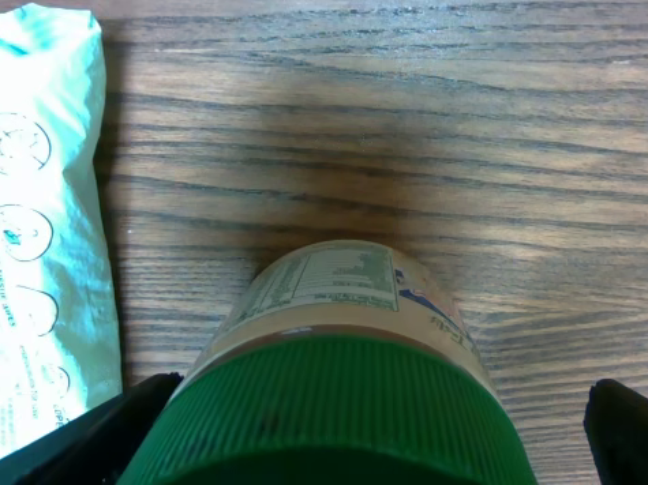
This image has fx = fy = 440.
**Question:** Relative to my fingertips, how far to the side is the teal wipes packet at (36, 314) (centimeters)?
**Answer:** 8 cm left, approximately.

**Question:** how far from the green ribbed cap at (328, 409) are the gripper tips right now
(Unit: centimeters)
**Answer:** approx 4 cm

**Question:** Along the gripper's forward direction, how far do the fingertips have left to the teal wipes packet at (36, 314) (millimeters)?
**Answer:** Estimated 12 mm.

